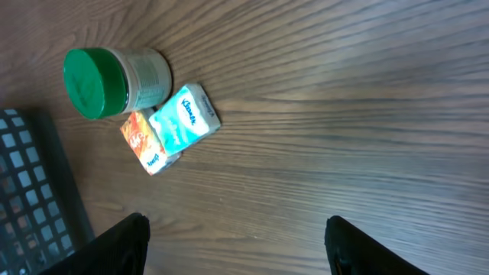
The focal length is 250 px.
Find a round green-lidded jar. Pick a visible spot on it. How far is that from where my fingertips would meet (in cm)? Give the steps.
Where the fingertips would meet: at (241, 227), depth ≈ 9.5 cm
Round green-lidded jar: at (118, 79), depth ≈ 22.4 cm
Forward = object depth - fingertip depth = 22.4 - 9.5 = 12.9 cm
Right of the fingertips ≈ -11.3 cm
Down from the fingertips ≈ -8.6 cm
Distance = √(forward² + right² + down²) = √(12.9² + (-11.3)² + (-8.6)²) = 19.2 cm
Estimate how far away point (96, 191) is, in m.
0.466
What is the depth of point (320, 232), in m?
0.241
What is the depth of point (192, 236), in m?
0.351
